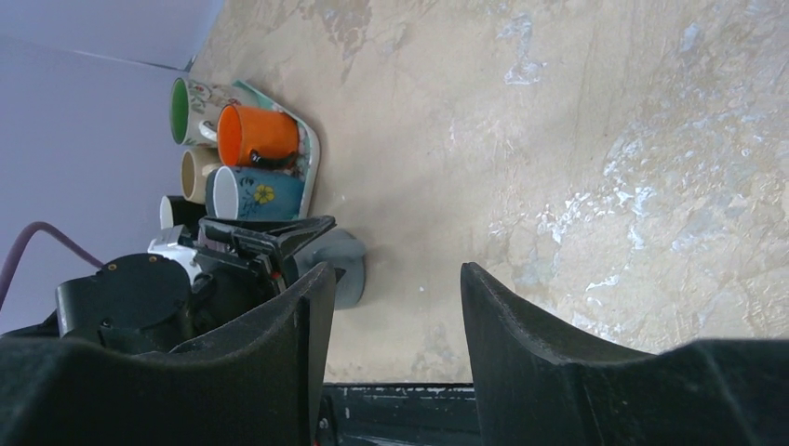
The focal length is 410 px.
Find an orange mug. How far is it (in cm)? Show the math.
Pixel: (256, 134)
Endpoints: (246, 165), (251, 107)
Size in the image = √((251 - 246)² + (165 - 107)²) = 58 px
True size ≈ 7.9 cm
Distance = focal length · true size / size in the image = 410 · 7.9 / 58 = 55.8 cm
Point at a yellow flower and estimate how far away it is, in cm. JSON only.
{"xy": [264, 192], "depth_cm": 51.1}
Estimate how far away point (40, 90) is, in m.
0.76
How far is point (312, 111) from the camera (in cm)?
55.2
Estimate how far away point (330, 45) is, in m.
0.51
